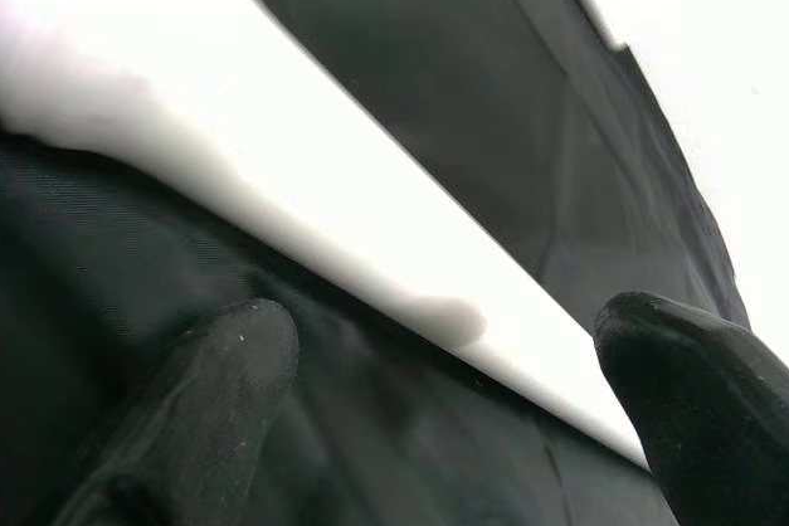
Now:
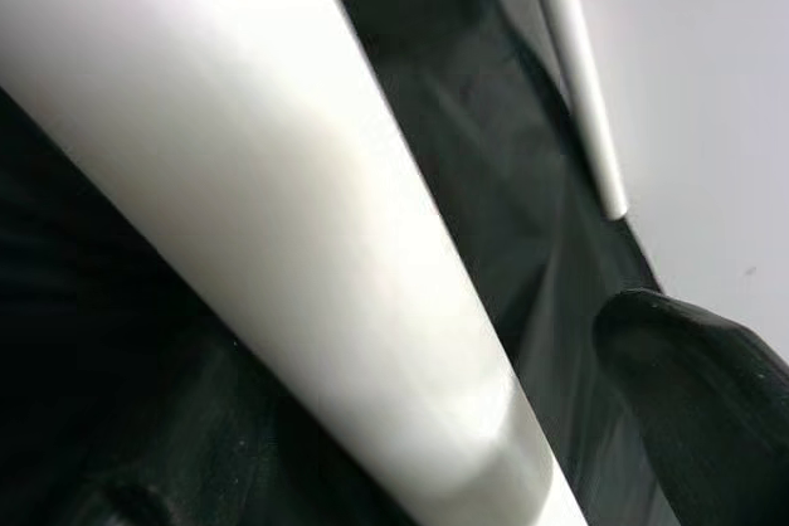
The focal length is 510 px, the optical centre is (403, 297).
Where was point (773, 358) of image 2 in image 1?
on the gripper
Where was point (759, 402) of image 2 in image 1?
on the gripper
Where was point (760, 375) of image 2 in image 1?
on the gripper
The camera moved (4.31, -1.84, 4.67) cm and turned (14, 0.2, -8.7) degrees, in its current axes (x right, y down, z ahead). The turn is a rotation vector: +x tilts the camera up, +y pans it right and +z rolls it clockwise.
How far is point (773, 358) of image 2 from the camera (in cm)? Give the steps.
Same point in image 1: it moves with the camera, so can't triangulate
Estimated depth ≈ 6.5 cm
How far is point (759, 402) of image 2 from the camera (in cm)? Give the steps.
Same point in image 1: it moves with the camera, so can't triangulate
Estimated depth ≈ 6.0 cm
